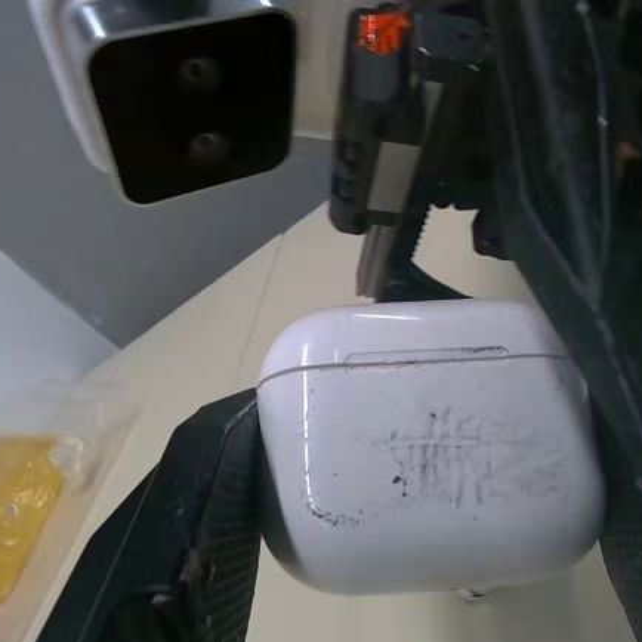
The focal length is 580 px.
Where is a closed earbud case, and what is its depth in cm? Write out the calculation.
Position in the image: (429, 444)
Opposite edges: (266, 456), (593, 442)
Apparent size = sqrt((593 - 266)^2 + (456 - 442)^2) = 327 px
Real size ≈ 4.6 cm
Distance from the camera = focal length * real size / apparent size = 580 * 4.6 / 327 = 8.2 cm
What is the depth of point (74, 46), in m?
0.094
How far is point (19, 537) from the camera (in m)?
0.452
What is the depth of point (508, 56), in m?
0.072
